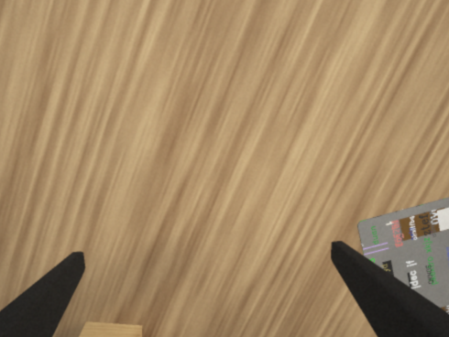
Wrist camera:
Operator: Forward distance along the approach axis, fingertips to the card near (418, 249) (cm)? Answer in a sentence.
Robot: Depth-wise, along the approach, the card near (418, 249) lies in front of the fingers by 4.7 centimetres.
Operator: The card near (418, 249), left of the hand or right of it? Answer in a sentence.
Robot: The lateral correction needed for the card near (418, 249) is to the right.
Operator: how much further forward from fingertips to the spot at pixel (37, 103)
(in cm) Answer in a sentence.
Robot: To be level with the spot at pixel (37, 103), the gripper must still advance 4.8 centimetres.
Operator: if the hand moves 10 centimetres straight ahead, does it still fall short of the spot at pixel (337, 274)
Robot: No.
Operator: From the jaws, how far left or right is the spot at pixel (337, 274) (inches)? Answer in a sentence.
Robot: For the fingers to line up with the spot at pixel (337, 274), the hand should shift 3.1 inches right.
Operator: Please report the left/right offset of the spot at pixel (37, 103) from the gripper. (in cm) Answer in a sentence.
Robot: With respect to the gripper tips, the lateral displacement of the spot at pixel (37, 103) is 8.9 centimetres left.
